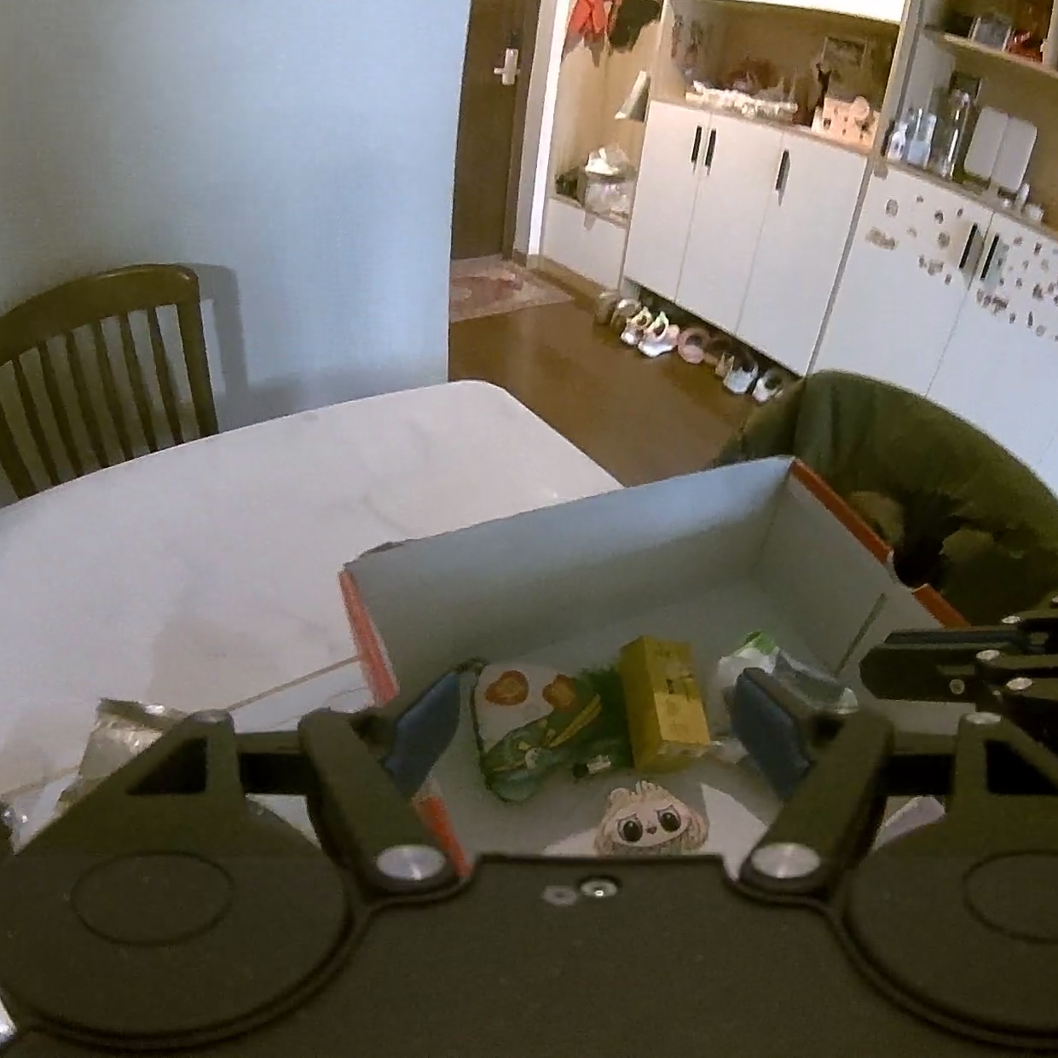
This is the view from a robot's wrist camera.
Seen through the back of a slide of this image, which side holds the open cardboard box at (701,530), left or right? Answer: left
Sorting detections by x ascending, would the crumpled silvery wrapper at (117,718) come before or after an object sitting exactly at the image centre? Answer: before
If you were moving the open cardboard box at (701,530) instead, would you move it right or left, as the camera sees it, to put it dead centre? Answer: left
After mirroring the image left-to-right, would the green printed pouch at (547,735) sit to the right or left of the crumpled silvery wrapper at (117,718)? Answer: left
